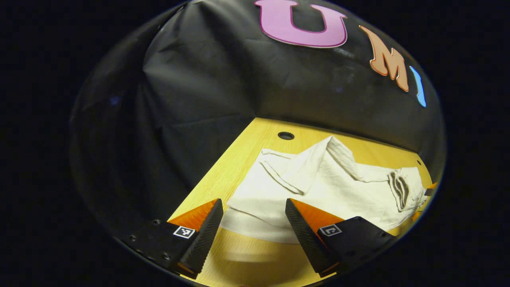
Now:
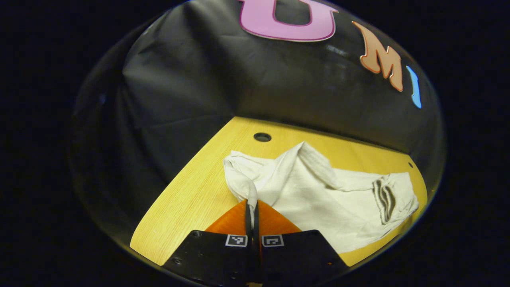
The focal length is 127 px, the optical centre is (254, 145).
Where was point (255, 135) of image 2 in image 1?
[278, 134]
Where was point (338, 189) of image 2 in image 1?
[360, 180]
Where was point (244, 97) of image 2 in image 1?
[267, 99]
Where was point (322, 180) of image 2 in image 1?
[347, 170]
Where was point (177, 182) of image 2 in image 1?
[210, 177]
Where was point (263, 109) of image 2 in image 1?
[285, 110]
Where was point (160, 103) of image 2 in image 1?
[183, 102]
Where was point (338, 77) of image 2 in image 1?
[351, 80]
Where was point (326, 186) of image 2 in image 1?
[350, 176]
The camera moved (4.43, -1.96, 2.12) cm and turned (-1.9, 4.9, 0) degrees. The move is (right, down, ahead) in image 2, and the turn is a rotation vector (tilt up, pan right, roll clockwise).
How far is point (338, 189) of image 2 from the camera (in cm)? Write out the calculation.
Same point in image 1: (360, 180)
Lens distortion: too large to triangulate
Depth ≈ 19.7 cm
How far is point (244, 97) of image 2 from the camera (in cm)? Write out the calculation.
Same point in image 1: (267, 99)
Lens distortion: too large to triangulate
Depth ≈ 40.2 cm
